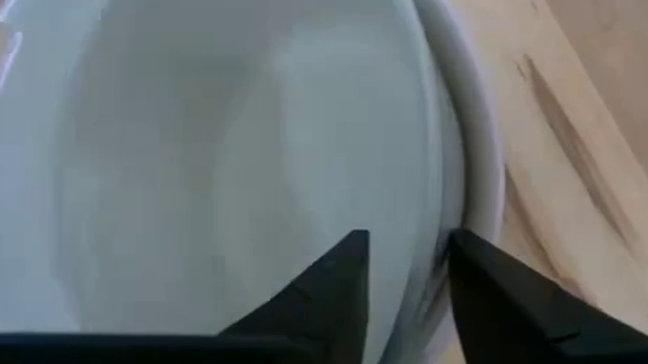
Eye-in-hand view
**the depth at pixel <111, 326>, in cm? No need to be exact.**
Roughly 18 cm.

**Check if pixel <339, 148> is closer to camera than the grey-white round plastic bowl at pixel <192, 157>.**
yep

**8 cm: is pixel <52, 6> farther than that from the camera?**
yep

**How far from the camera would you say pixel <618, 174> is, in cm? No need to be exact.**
Looks like 20 cm.

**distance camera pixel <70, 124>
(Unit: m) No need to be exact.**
Close to 0.20 m.

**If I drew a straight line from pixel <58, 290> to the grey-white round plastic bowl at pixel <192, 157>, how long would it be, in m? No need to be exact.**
Roughly 0.07 m in a straight line.

